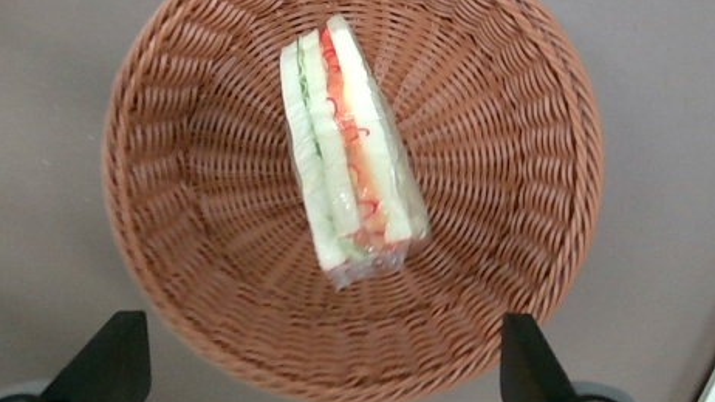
Query: If the gripper moves 9 inches in the direction it points, is it still short of the sandwich, or not? Answer yes or no.
Result: No.
Query: Can you see if the basket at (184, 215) is left of the fingertips? Answer yes or no.
Result: Yes.
Query: How far back from the lens is the basket? A rough figure will do.
Result: 16 inches.
